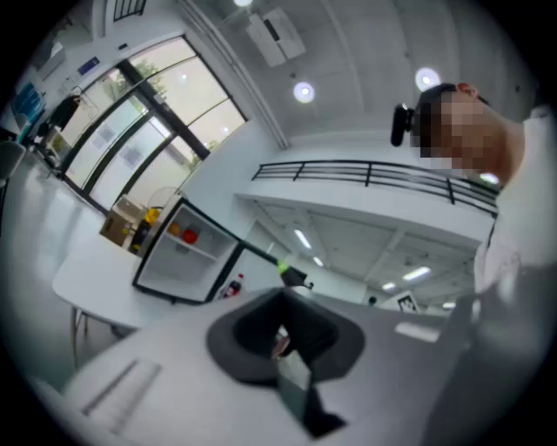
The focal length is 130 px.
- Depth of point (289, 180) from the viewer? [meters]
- 2.94 m
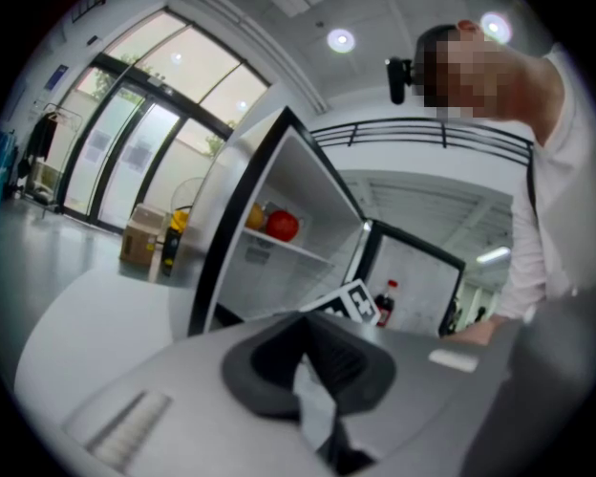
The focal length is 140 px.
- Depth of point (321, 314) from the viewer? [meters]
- 0.10 m
